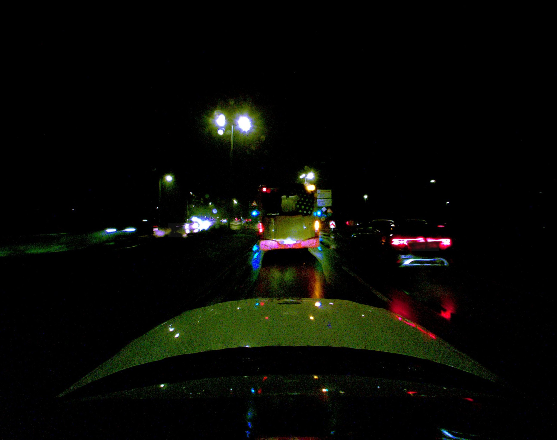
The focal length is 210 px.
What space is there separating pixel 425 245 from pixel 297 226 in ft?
13.9

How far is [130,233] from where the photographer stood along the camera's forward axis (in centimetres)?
1748

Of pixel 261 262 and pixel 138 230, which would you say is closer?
pixel 261 262

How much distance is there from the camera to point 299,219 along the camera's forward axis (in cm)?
823

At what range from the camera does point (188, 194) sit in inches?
1948

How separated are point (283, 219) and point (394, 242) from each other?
4014 mm

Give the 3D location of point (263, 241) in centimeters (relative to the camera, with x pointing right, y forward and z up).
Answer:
(-73, 822, -90)

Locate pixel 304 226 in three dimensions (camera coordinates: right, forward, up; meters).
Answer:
(0.87, 8.25, -0.31)

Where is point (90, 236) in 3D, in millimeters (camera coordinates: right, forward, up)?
(-16698, 18102, -1499)

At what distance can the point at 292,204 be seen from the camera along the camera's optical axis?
822 centimetres

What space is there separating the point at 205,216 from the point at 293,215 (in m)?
3.66

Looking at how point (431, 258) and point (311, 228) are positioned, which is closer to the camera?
point (431, 258)

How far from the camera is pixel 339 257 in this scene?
837cm

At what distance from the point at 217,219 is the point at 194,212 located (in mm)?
1002

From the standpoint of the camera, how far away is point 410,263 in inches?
209

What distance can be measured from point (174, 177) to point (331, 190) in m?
38.5

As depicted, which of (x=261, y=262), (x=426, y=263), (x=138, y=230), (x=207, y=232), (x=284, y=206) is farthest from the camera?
(x=138, y=230)

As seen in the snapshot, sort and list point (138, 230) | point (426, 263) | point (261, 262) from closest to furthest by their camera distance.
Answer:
point (426, 263) → point (261, 262) → point (138, 230)

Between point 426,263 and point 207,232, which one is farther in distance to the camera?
point 207,232

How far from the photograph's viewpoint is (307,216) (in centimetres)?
825

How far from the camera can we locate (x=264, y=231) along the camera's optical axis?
8218mm

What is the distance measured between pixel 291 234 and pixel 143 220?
34.3 m

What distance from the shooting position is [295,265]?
27.0 feet
